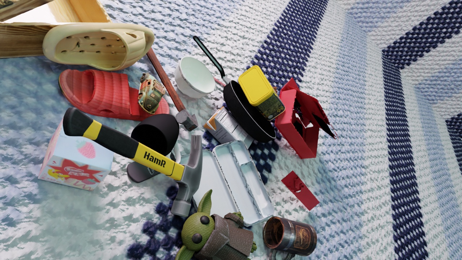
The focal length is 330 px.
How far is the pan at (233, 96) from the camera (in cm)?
91.8
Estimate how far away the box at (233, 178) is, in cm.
77.3
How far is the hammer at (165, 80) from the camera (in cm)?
81.8
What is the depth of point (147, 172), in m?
0.700
